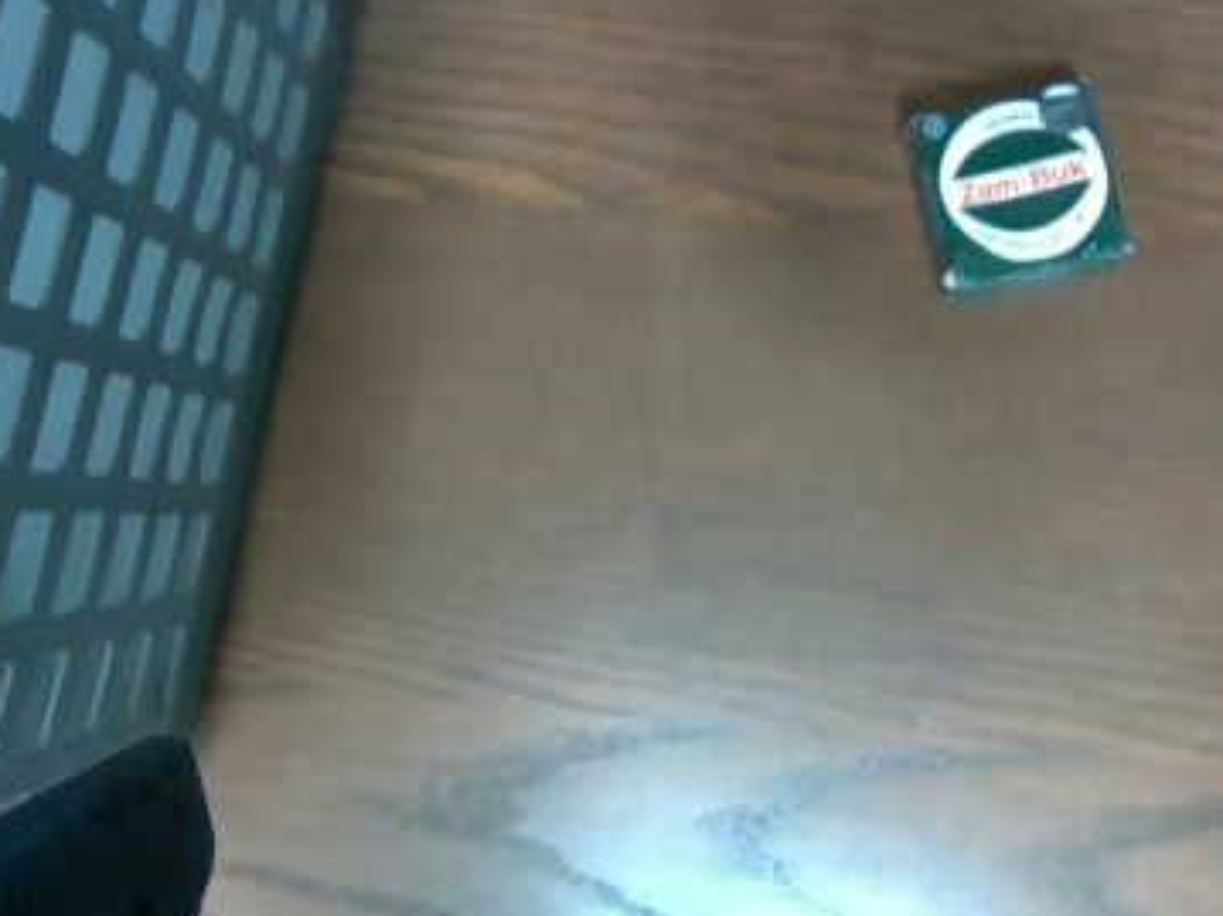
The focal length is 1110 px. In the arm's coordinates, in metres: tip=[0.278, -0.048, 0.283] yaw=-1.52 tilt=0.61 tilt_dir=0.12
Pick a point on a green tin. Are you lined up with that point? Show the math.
Green tin: at (1010, 165)
Spot straight below the gripper: (762, 632)
Offset right in the image ≈ 0.083 m
Offset up in the image ≈ 0.158 m
Image right, in the arm's axes = (cos(yaw), sin(yaw)) = (cos(-1.52), sin(-1.52)) = (0.051, -0.999)
Image up, in the arm's axes = (-sin(yaw), cos(yaw)) = (0.999, 0.051)
Move = offset right × image right + offset up × image up = 0.083 × (0.051, -0.999) + 0.158 × (0.999, 0.051) = (0.162, -0.075) m
New position = tip + move = (0.278, -0.048) + (0.162, -0.075) = (0.440, -0.123) m
Length of the move = √(0.162² + (-0.075)²) = 0.179 m
Lined up (within 0.02 m)? 0.179 ≥ 0.02, so no
